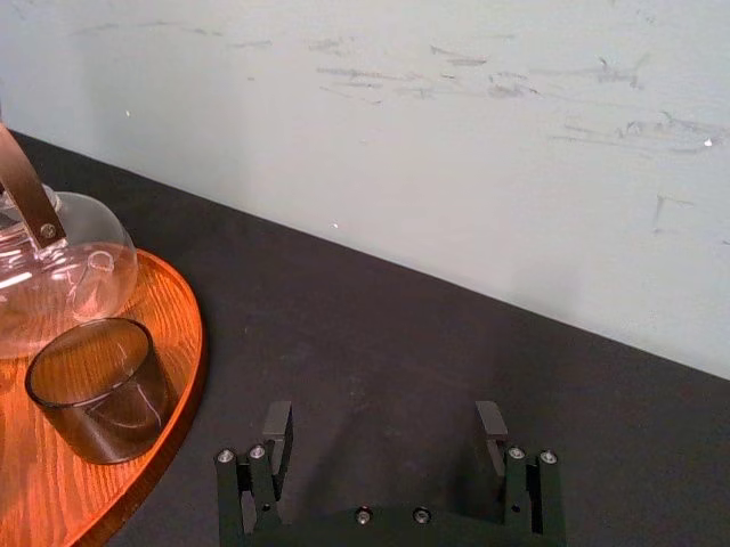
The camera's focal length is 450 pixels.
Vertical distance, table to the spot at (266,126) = 10.4 cm
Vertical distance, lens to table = 25.5 cm
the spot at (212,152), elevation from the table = 6.1 cm
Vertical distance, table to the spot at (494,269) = 2.5 cm
